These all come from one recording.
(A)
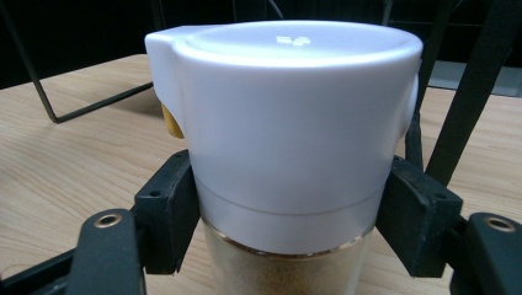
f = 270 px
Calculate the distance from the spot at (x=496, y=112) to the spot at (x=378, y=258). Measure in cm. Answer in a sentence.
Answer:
The Euclidean distance from the spot at (x=496, y=112) to the spot at (x=378, y=258) measures 14.5 cm.
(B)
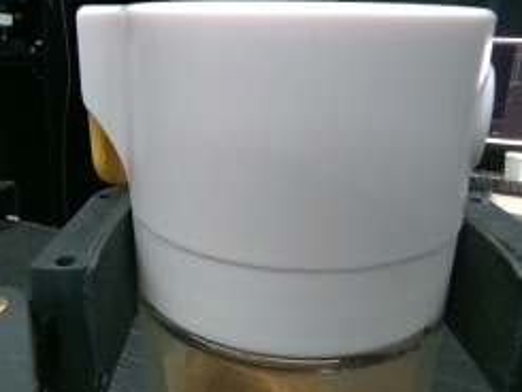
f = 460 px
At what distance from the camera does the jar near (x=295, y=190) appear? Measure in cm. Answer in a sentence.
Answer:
The range from the camera to the jar near (x=295, y=190) is 6.1 cm.
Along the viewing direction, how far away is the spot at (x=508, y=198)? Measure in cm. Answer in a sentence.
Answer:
The distance from the camera to the spot at (x=508, y=198) comes out to 128.9 cm.
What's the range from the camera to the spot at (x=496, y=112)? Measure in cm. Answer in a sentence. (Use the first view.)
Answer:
The spot at (x=496, y=112) appears at a camera distance of 16.0 cm.
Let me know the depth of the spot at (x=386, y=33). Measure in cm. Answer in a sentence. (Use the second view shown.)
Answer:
In camera coordinates, the spot at (x=386, y=33) has a depth of 5.5 cm.
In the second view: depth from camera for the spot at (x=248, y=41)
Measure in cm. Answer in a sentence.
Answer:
The camera sees the spot at (x=248, y=41) at a depth of 5.5 cm.
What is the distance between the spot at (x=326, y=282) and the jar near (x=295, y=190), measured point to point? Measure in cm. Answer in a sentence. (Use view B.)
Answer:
The spot at (x=326, y=282) and the jar near (x=295, y=190) sit about 1.4 cm from each other.
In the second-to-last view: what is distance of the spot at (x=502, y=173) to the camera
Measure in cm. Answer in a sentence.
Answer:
The depth at the spot at (x=502, y=173) is 11.1 cm.
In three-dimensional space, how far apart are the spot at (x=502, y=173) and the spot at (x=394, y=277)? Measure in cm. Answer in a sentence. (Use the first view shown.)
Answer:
The actual distance between the spot at (x=502, y=173) and the spot at (x=394, y=277) is close to 7.8 cm.
